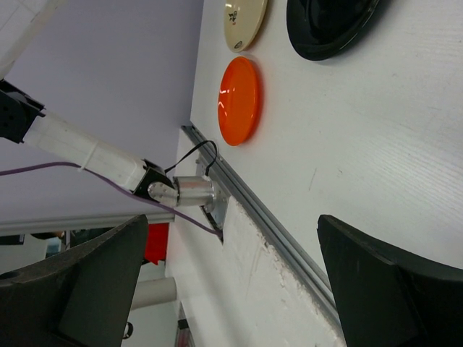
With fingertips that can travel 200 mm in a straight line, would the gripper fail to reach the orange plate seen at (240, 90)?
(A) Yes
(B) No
(A)

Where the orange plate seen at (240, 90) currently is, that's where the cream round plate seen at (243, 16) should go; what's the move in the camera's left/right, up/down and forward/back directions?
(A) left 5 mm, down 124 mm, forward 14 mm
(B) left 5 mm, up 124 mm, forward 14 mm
(A)

